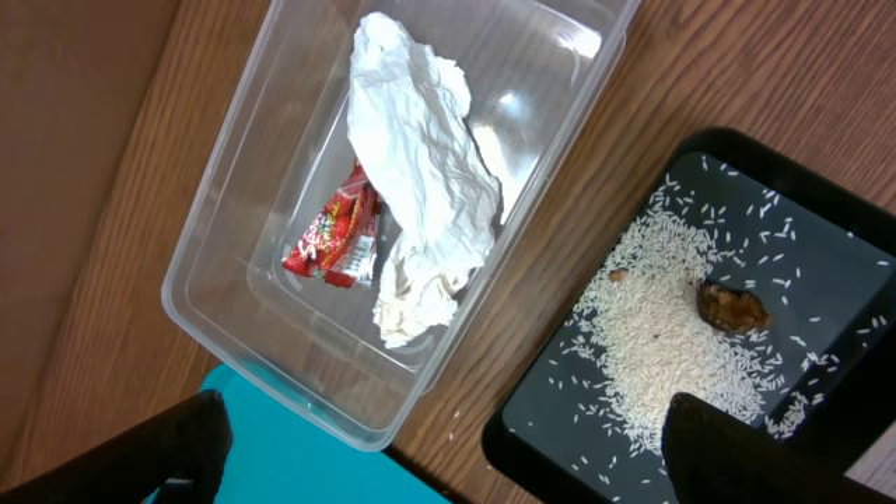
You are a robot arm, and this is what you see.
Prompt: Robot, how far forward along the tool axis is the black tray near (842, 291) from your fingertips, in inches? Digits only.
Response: 7.2

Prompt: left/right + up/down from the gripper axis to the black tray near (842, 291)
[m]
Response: 0.255 right and 0.074 down

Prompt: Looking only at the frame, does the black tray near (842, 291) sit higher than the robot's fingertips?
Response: yes

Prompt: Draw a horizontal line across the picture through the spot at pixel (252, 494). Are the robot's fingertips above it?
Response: yes

